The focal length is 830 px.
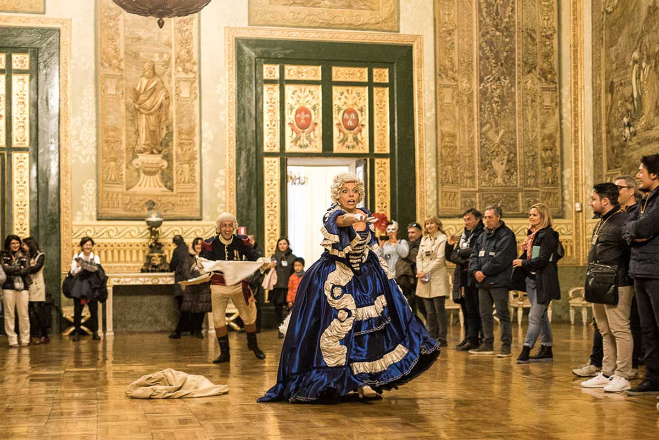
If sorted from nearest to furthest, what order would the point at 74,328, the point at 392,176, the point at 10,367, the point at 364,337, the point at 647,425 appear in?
the point at 647,425 → the point at 364,337 → the point at 10,367 → the point at 74,328 → the point at 392,176

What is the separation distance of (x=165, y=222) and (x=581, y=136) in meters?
7.00

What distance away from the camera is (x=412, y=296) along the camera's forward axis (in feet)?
33.7

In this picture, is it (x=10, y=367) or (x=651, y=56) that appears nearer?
(x=10, y=367)

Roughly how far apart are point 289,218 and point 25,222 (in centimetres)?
744

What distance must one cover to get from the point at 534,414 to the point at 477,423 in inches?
18.8

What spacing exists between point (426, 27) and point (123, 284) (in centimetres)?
643

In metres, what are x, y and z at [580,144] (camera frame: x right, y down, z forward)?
(4.21, -1.27, 13.88)

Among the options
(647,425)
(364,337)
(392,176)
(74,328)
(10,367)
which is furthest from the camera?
(392,176)

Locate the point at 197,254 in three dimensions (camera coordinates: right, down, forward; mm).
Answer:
(-1828, 485, 11508)

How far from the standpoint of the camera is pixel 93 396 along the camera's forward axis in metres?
6.18

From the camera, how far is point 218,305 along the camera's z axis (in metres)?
8.33

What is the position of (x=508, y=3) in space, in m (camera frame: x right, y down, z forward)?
(3.03, -3.65, 13.98)

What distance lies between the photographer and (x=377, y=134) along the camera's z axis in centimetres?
1365

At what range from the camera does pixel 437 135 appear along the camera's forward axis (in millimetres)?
13711

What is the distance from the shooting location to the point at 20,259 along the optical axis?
10.7 m

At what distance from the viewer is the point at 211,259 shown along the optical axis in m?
8.38

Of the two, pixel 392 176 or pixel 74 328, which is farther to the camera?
pixel 392 176

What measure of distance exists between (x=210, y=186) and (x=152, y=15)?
3.95 meters

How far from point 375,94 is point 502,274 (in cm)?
593

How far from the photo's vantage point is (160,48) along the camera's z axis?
12984mm

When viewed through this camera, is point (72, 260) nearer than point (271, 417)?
No

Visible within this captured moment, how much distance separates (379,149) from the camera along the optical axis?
13.6m
